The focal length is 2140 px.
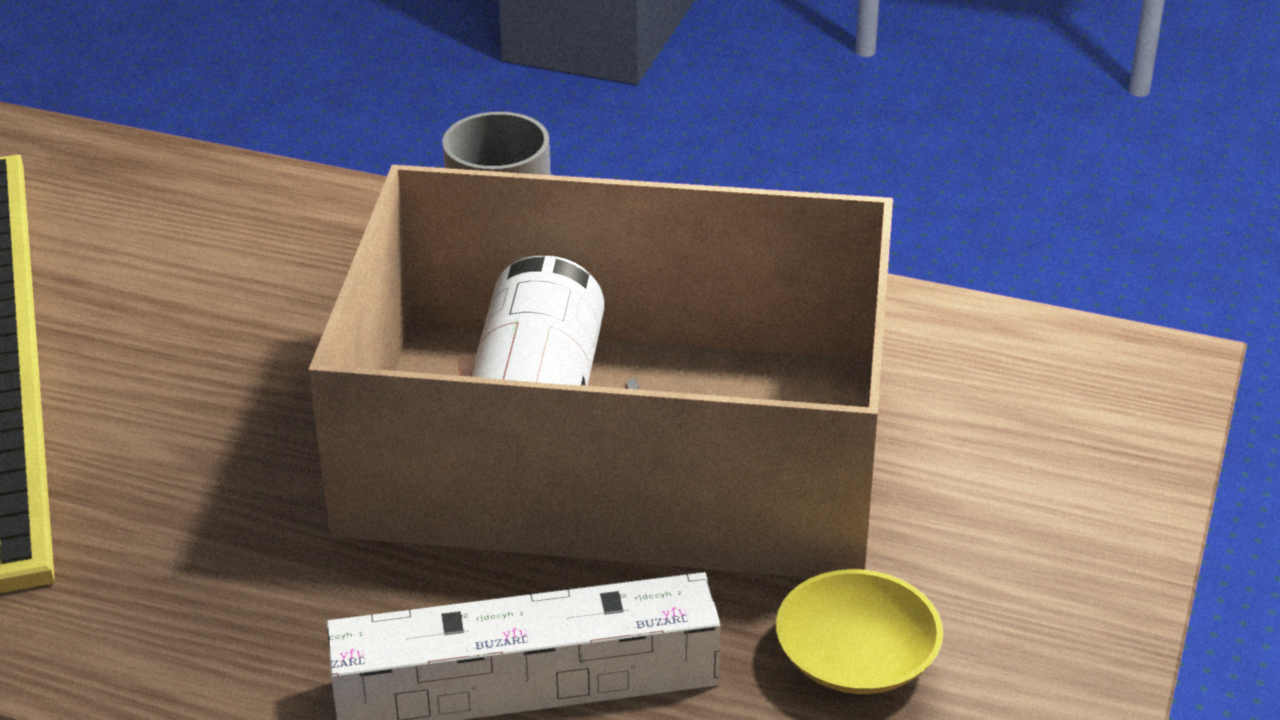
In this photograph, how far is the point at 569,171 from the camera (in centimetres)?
276.4

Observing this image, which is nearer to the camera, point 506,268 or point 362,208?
point 506,268

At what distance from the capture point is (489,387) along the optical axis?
3.680 feet

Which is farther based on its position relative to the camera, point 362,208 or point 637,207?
point 362,208

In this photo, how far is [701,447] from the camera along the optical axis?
44.41 inches

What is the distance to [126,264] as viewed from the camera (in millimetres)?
1414

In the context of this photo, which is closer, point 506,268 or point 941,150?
point 506,268

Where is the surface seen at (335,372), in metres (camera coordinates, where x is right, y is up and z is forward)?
(-0.161, -0.007, 1.129)

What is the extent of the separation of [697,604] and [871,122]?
1.833m

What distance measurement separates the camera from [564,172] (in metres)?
2.762

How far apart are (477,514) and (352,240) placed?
1.052 ft

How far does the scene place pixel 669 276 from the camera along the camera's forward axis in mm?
1305

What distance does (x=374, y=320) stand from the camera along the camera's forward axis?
4.108ft

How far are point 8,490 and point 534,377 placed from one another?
30.9 centimetres

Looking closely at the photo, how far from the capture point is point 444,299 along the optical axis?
1.339 meters

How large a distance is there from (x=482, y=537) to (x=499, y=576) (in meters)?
0.026

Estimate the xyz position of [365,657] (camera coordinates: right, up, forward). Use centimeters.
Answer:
(-13.7, -14.9, 106.8)
